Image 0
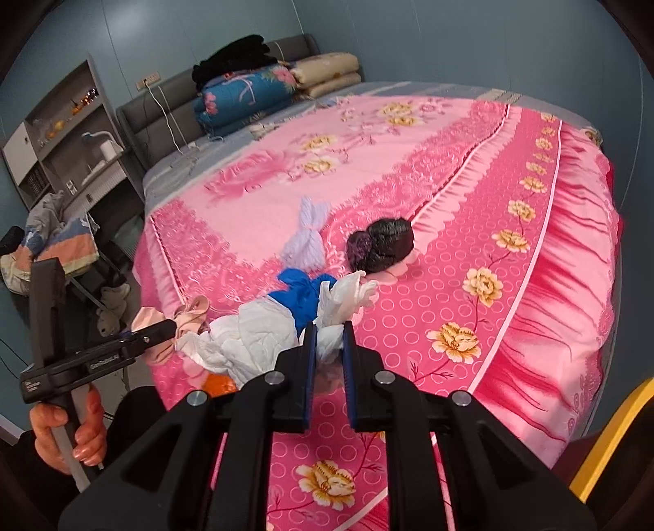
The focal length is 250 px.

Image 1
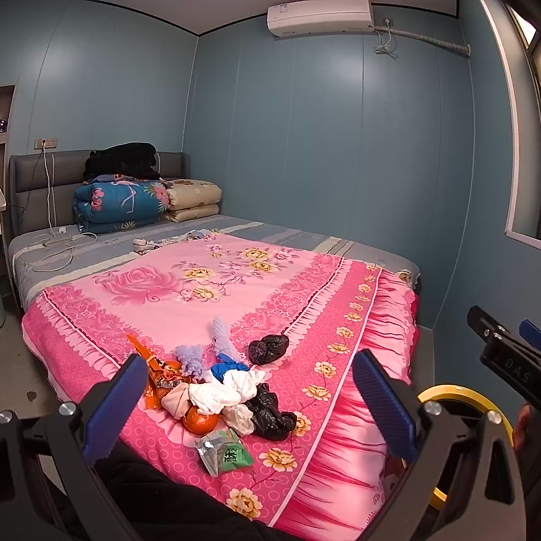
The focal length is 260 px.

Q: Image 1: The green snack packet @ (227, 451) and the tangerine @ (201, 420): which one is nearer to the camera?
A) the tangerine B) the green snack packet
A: B)
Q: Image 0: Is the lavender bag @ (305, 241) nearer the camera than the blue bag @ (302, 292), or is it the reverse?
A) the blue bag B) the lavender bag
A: A)
